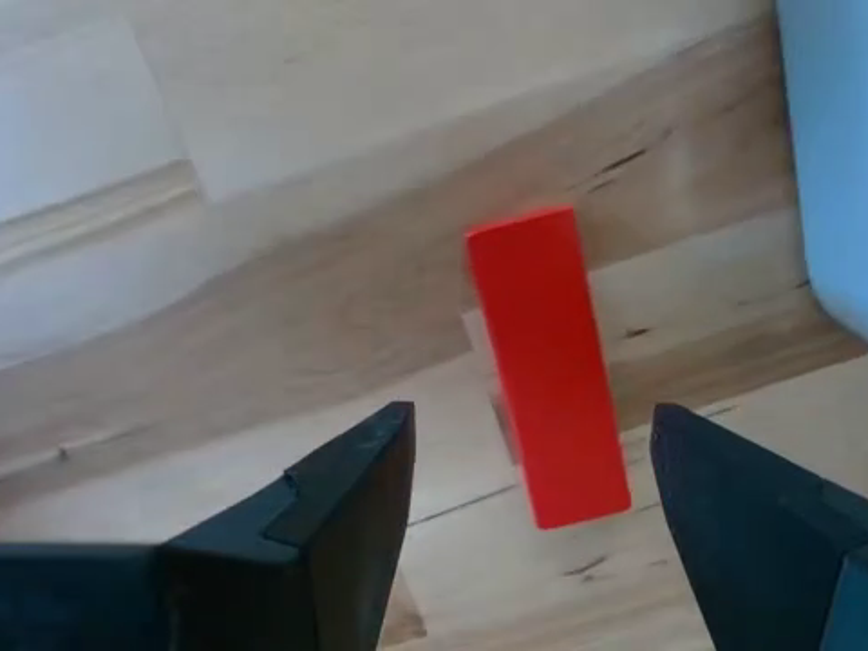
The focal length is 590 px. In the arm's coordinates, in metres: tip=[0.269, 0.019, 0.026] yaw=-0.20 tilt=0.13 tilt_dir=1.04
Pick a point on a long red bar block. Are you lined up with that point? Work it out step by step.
Long red bar block: at (528, 270)
Where the gripper would land: (528, 383)
Offset right in the picture: about 0.000 m
Offset up in the picture: about 0.026 m
Picture right, in the arm's axes = (cos(yaw), sin(yaw)) = (cos(-0.20), sin(-0.20)) = (0.980, -0.199)
Picture up, in the arm's axes = (-sin(yaw), cos(yaw)) = (0.199, 0.980)
Move = offset right * picture right + offset up * picture up = 0.000 * (0.980, -0.199) + 0.026 * (0.199, 0.980) = (0.005, 0.025) m
Target = tip + move = (0.269, 0.019) + (0.005, 0.025) = (0.274, 0.044) m
Distance to move = sqrt(0.005^2 + 0.025^2) = 0.025 m
Lined up (within 0.02 m)? 0.025 >= 0.02, so no
